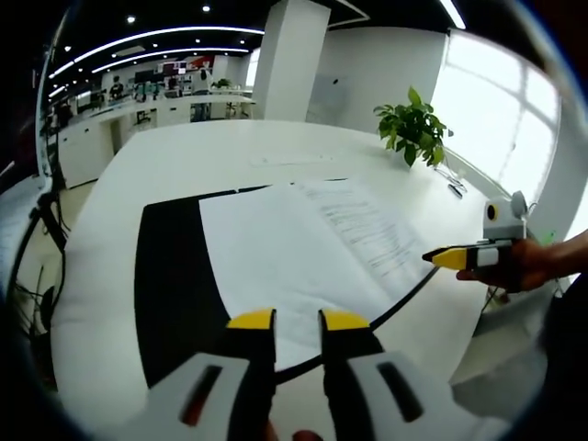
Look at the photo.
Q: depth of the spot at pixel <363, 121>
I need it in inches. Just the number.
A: 100.9
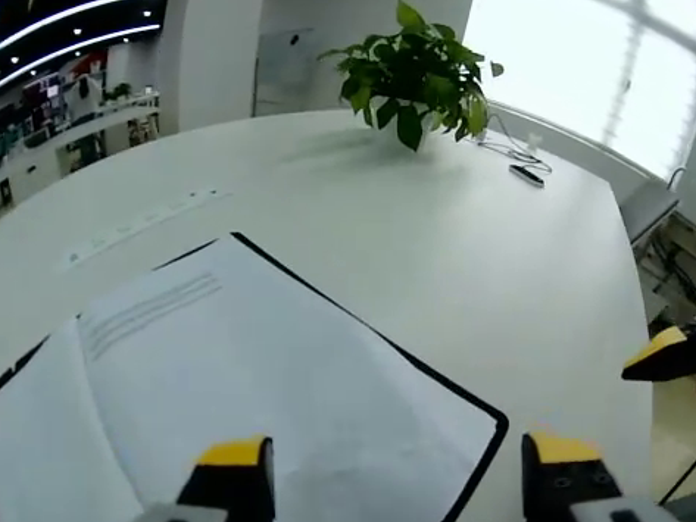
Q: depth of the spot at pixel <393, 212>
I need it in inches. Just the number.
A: 16.1
